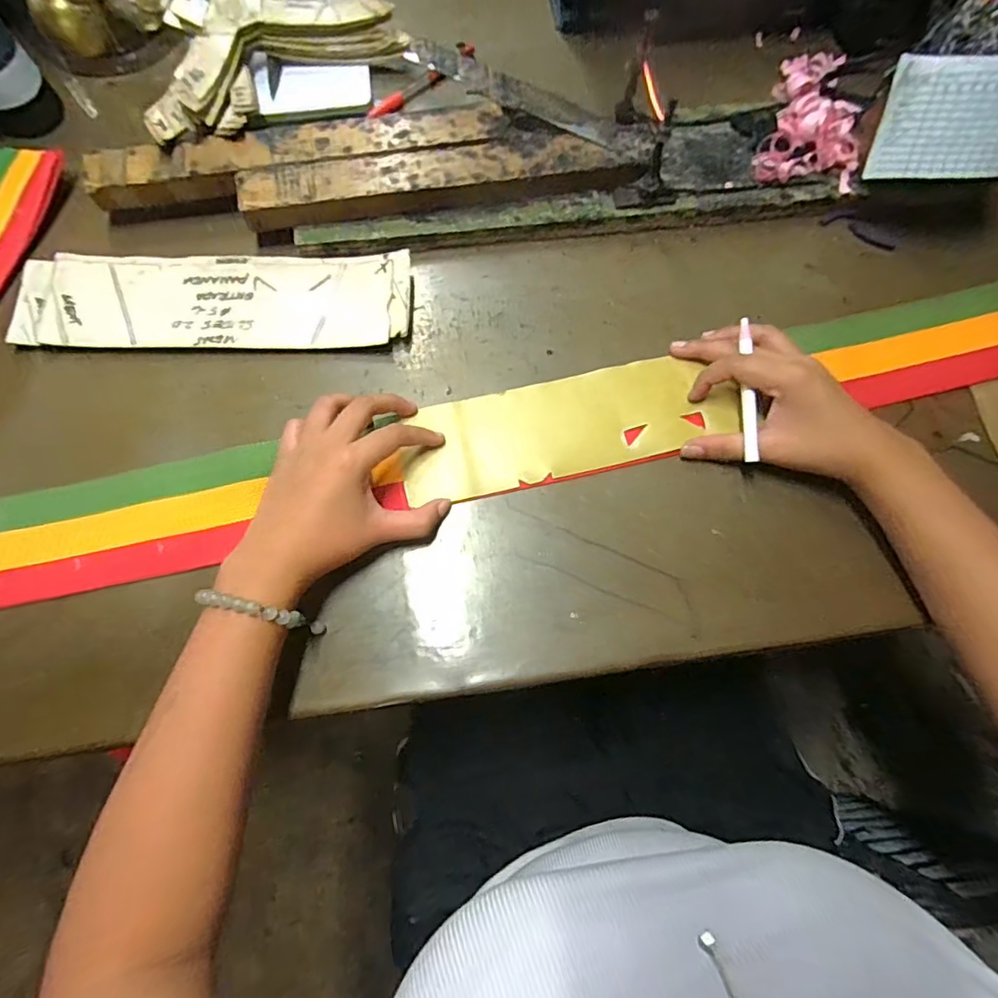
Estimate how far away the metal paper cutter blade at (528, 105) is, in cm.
43.7
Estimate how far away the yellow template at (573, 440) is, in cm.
40.6
